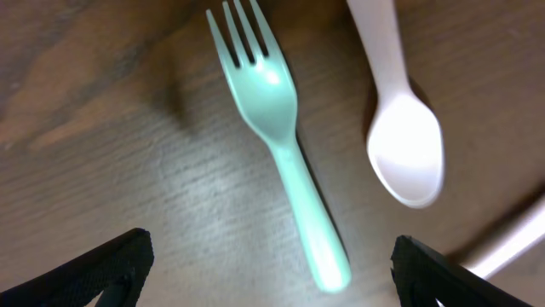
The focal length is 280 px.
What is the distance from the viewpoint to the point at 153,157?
131mm

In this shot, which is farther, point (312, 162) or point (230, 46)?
point (312, 162)

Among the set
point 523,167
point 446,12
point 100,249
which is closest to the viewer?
point 100,249

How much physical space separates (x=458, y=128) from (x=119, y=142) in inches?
6.30

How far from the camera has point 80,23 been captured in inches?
4.20

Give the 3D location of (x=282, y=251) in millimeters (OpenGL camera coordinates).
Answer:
(7, -57, -158)

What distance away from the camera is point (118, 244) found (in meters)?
0.077

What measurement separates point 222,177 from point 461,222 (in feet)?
0.444

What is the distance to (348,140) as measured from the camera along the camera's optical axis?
0.430ft

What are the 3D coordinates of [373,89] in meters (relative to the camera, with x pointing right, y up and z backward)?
(0.046, 0.028, -0.122)

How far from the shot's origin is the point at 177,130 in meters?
0.126

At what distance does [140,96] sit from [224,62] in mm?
40

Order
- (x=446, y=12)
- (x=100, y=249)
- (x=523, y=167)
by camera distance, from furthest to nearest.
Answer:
1. (x=523, y=167)
2. (x=446, y=12)
3. (x=100, y=249)

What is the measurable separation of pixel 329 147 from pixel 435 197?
2.62 inches

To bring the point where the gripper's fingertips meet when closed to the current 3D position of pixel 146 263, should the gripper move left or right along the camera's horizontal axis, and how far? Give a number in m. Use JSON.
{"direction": "left", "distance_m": 0.042}

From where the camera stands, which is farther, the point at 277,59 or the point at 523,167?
the point at 523,167

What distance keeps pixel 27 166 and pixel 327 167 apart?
5.67 inches

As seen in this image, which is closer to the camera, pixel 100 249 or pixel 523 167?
pixel 100 249

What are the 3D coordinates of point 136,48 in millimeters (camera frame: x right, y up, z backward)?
(-54, 42, -111)

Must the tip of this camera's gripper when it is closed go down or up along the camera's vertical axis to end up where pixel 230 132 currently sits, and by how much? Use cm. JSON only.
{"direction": "up", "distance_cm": 4.4}

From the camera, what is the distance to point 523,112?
0.129 meters

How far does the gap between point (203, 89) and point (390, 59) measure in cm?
7.8

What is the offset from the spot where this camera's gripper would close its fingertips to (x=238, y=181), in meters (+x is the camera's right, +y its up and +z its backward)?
(-0.015, 0.020, -0.043)

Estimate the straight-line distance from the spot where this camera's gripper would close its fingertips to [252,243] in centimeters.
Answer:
6.3

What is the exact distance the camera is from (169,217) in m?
0.145

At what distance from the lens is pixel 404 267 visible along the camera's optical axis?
0.285 ft

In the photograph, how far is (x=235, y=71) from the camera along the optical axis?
116 mm
